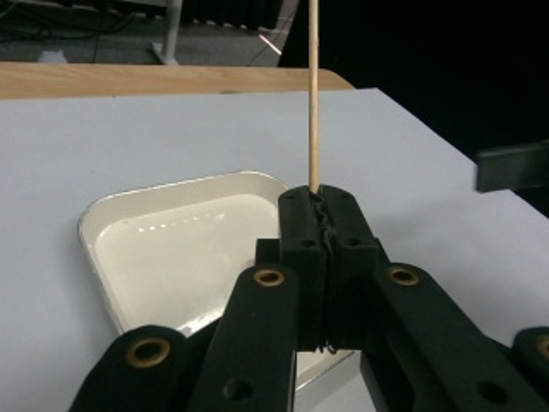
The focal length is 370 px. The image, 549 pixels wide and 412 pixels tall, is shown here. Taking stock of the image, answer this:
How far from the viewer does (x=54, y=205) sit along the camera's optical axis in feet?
0.748

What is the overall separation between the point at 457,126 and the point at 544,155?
69.1 cm

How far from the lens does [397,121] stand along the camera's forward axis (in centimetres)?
50.8

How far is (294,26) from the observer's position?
1.334 metres

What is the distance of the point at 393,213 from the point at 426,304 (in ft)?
0.957

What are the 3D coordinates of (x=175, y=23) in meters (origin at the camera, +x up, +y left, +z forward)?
(0.780, 0.421, 1.579)

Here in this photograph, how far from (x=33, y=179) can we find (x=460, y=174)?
44.2 centimetres

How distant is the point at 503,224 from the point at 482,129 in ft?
1.517

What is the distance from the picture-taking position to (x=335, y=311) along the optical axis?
8.0 centimetres

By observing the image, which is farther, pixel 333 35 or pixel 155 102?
pixel 333 35

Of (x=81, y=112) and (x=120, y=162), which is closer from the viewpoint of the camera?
(x=120, y=162)

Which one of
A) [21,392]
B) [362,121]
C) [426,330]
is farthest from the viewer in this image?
[362,121]

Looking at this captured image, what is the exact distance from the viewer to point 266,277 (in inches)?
2.93

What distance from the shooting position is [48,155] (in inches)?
10.05

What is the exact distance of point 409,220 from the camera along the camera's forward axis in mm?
345

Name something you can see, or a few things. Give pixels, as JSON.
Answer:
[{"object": "thin wooden skewer", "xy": [313, 95]}]

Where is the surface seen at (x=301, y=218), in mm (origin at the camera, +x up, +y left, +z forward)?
(-3, -7, 91)

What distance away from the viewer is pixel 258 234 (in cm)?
26.6
